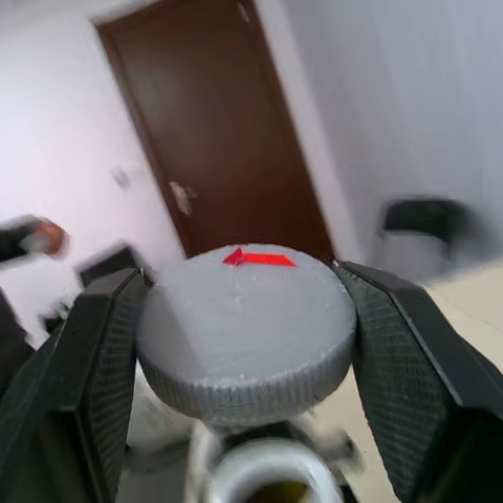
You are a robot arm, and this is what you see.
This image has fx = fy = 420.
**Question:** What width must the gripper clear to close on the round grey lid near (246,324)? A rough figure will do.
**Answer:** 5 cm or so.

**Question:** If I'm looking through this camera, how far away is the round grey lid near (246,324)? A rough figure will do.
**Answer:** About 9 cm from the camera.

